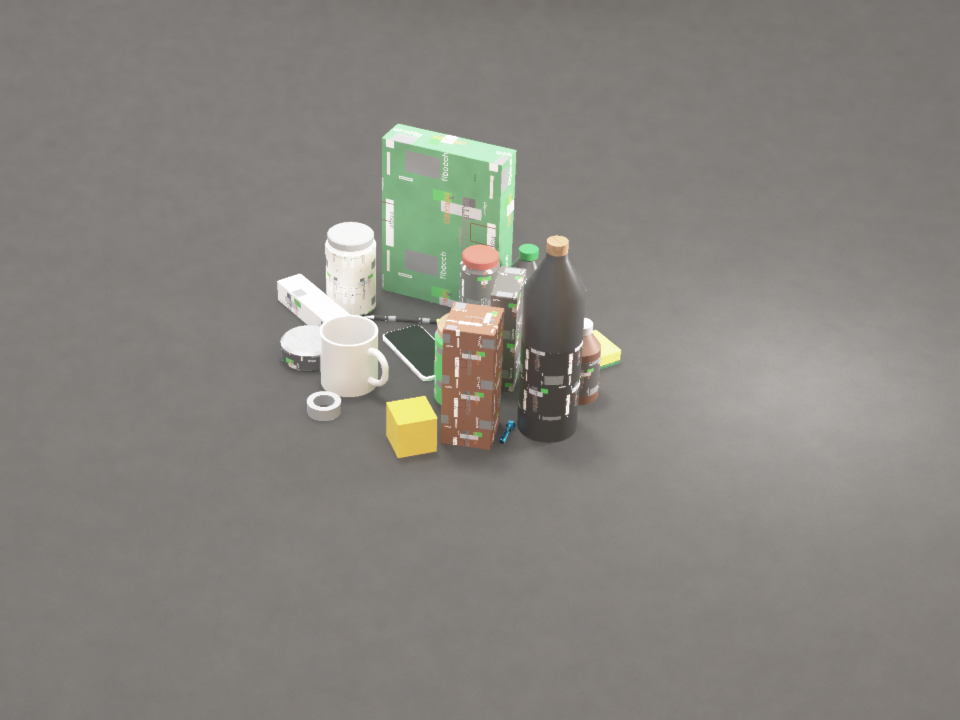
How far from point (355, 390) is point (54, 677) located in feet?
2.284

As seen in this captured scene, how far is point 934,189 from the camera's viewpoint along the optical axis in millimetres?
3314

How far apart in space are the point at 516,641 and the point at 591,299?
33.04 inches

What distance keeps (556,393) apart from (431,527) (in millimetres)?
280

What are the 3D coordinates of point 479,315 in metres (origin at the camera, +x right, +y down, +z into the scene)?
(-0.001, -0.062, 2.532)

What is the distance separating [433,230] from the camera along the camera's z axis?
9.377 feet

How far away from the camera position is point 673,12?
3.983 m

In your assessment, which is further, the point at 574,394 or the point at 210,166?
the point at 210,166

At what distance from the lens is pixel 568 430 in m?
2.619

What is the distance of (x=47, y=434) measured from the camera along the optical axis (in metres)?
2.599

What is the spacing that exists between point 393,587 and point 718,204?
3.930ft

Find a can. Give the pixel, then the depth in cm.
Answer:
(302, 348), 274.3 cm

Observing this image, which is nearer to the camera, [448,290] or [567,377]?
[567,377]

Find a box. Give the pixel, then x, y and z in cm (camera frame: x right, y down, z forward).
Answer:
(512, 307), at (4.8, -7.7, 264.0)

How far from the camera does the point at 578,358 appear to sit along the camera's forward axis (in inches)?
100.88

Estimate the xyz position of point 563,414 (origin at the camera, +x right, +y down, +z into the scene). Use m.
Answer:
(0.120, 0.078, 2.596)

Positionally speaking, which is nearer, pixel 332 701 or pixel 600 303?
pixel 332 701

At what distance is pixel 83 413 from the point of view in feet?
8.679

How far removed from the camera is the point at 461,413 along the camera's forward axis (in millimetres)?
2572
